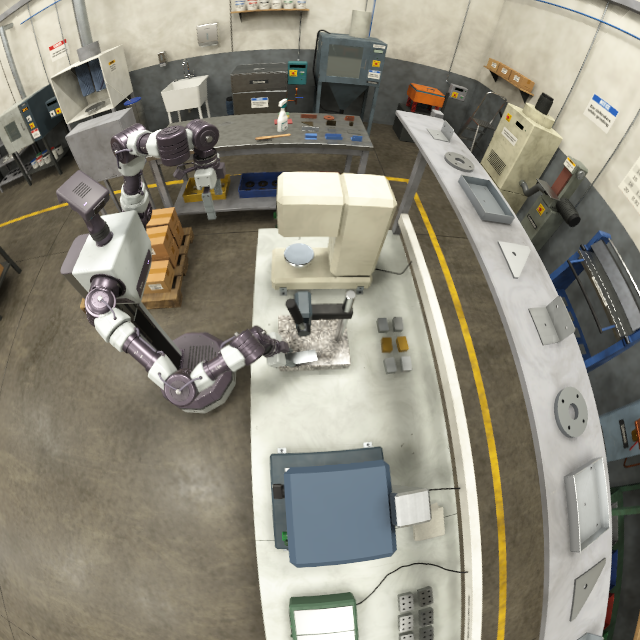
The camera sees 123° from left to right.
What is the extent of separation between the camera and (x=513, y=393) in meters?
2.072

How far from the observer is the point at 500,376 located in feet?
7.020

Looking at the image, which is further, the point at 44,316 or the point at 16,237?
the point at 16,237

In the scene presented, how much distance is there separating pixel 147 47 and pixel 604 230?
6.051m

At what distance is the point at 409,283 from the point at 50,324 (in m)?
3.093

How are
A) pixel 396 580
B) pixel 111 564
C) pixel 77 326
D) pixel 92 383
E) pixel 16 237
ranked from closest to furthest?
pixel 396 580 < pixel 111 564 < pixel 92 383 < pixel 77 326 < pixel 16 237

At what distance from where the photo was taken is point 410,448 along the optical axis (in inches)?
39.73

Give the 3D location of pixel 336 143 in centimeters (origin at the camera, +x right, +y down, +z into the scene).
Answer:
(12.5, -133.5, 197.7)

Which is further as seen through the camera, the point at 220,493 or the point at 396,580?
the point at 220,493

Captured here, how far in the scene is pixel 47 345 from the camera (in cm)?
192.9

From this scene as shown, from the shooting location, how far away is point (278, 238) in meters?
1.447

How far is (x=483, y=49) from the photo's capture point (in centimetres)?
269.1

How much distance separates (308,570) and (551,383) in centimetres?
94.6

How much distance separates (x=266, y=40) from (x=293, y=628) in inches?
210.75

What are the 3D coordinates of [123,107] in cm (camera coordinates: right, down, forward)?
(-316.9, -342.7, 318.0)

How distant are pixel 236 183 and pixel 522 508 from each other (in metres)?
3.865

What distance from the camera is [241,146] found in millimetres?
1911

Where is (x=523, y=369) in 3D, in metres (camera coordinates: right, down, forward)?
(0.353, 0.086, 0.428)

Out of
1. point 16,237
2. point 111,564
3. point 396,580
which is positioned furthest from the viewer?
point 16,237

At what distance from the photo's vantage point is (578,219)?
189.8 cm

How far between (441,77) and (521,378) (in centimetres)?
504.4

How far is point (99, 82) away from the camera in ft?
8.100

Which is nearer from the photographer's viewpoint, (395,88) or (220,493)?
(220,493)
